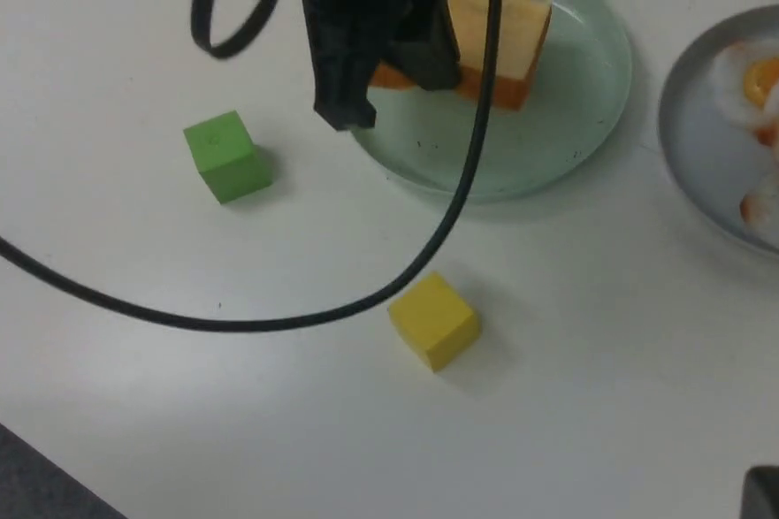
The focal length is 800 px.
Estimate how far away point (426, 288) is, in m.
0.436
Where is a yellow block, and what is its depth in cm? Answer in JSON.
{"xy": [434, 316], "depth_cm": 43.0}
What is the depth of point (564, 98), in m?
0.517
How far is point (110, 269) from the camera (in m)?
0.493
